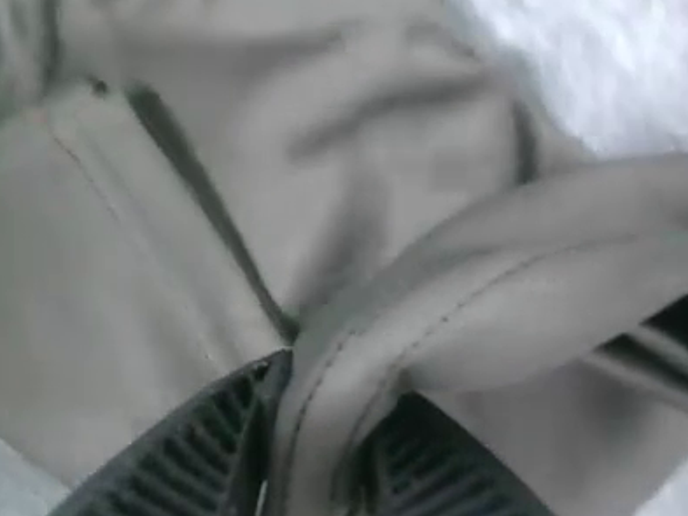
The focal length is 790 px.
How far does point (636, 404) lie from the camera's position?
17.2 centimetres

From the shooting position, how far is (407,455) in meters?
0.106

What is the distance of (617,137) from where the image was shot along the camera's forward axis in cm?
19.0

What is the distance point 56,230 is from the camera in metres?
0.168

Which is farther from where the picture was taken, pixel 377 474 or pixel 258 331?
pixel 258 331

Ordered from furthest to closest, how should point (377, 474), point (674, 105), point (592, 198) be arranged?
1. point (674, 105)
2. point (592, 198)
3. point (377, 474)

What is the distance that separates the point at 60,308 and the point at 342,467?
8.3cm

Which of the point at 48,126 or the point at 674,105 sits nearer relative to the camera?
the point at 48,126

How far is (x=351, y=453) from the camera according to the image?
0.385ft

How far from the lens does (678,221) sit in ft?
0.555

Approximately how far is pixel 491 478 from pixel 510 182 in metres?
0.090

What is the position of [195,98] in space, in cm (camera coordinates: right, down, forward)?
(-3.2, -3.4, 16.9)

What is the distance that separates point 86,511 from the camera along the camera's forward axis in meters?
0.092

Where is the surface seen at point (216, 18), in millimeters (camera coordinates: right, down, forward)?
(-27, -50, 166)

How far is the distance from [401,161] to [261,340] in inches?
1.95

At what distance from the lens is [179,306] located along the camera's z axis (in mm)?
172

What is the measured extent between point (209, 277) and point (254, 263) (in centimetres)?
1.0

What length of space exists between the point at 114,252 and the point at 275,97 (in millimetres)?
48

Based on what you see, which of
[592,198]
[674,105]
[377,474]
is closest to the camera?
[377,474]

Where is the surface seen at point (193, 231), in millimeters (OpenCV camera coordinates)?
(-32, -6, 169)

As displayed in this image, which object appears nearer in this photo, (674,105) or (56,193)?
(56,193)

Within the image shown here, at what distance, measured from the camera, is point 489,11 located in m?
0.186

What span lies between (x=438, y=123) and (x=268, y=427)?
0.271 feet
